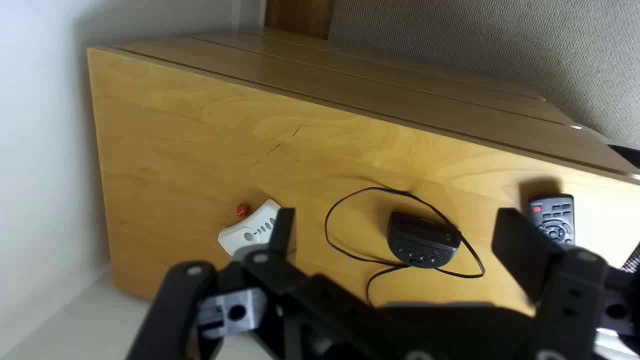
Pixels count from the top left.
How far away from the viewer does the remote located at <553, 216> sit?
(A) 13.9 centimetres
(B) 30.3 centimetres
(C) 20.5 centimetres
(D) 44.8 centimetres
(D) 44.8 centimetres
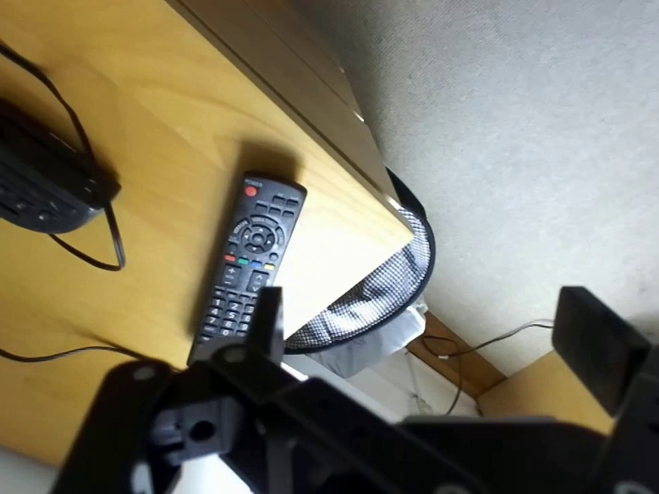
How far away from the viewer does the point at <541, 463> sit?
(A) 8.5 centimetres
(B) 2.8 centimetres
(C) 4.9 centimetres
(A) 8.5 centimetres
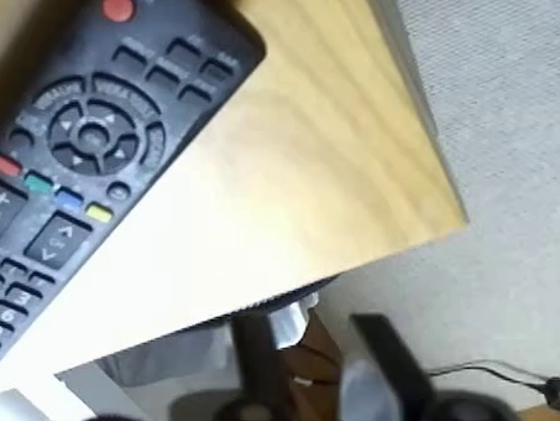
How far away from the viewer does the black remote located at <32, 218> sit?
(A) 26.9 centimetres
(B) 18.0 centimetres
(A) 26.9 centimetres
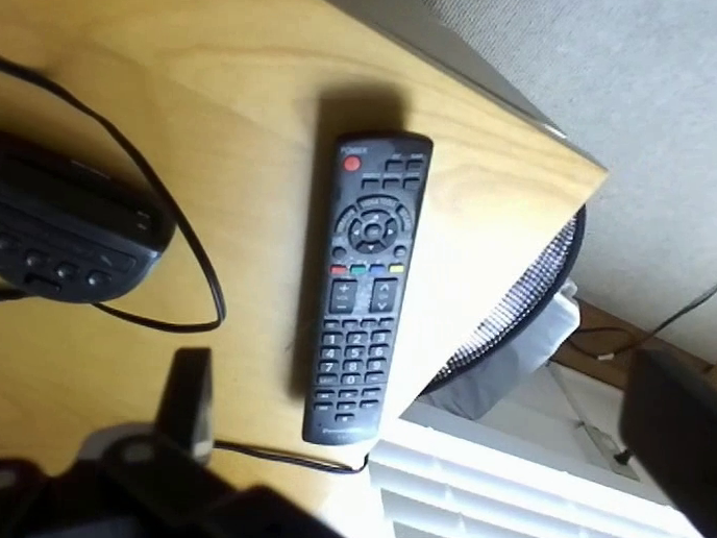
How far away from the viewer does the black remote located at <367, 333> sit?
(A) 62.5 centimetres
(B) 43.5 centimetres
(B) 43.5 centimetres
